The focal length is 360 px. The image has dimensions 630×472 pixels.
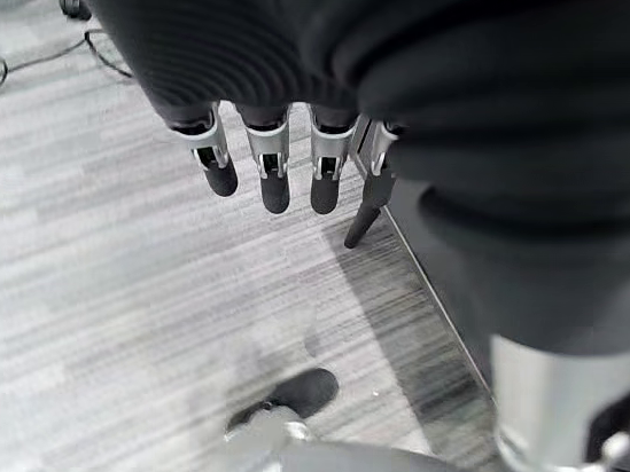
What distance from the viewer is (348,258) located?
655mm

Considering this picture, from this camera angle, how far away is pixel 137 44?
0.063m

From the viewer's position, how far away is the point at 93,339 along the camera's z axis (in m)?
0.546

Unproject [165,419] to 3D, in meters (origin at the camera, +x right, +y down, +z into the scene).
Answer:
(-0.225, 0.278, 0.518)

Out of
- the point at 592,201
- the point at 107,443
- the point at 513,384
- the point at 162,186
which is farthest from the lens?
the point at 162,186

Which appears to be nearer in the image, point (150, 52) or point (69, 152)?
point (150, 52)

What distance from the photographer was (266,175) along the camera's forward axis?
0.167 meters

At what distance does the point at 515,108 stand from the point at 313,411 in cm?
57.9

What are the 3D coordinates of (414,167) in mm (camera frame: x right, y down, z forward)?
(19, -13, 68)

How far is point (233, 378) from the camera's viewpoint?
1.812ft

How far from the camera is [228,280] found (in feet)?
2.001

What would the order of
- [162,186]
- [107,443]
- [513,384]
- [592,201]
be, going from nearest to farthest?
1. [592,201]
2. [513,384]
3. [107,443]
4. [162,186]

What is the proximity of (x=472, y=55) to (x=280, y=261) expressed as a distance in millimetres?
594

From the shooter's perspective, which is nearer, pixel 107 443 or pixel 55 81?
pixel 107 443

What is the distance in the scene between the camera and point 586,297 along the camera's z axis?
0.207 feet

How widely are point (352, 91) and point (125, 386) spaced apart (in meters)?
0.602

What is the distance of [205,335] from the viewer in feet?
1.874

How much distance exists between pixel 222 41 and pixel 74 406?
0.630 metres

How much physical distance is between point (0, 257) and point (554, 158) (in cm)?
76.7

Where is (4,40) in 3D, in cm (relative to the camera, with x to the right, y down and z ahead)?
(-63.7, -40.0, 73.3)

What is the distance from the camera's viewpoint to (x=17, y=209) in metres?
0.613

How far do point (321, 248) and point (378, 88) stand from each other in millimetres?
593

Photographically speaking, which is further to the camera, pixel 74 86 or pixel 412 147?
pixel 74 86
